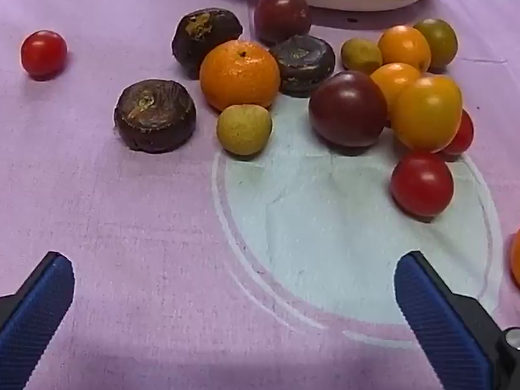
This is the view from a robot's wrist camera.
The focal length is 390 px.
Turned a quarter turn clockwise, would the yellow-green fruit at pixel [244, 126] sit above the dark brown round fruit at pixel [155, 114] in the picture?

no

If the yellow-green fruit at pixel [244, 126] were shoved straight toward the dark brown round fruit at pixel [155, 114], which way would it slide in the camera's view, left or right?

left

